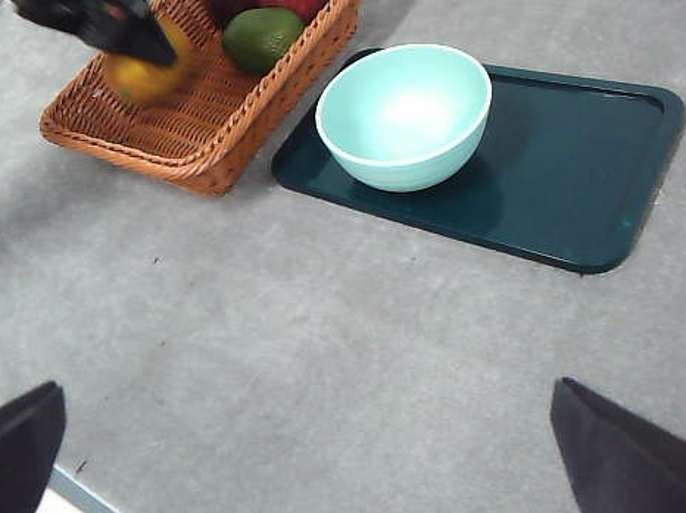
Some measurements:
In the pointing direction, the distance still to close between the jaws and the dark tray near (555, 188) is 32.0 cm.
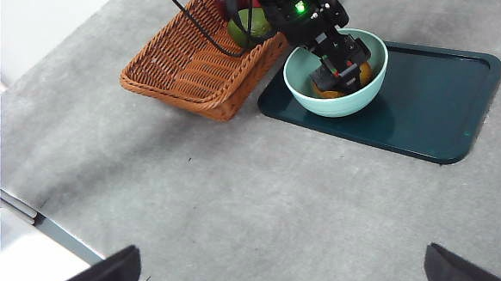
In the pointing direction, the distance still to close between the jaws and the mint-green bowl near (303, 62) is 38.7 cm.
